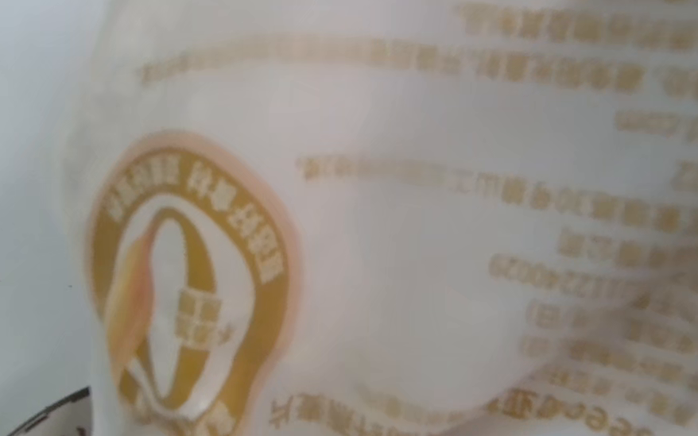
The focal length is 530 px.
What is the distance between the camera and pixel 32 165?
0.215 m

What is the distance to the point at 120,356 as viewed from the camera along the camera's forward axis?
82 millimetres

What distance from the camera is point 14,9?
0.259 metres

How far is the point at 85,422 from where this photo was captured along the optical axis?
0.408 ft
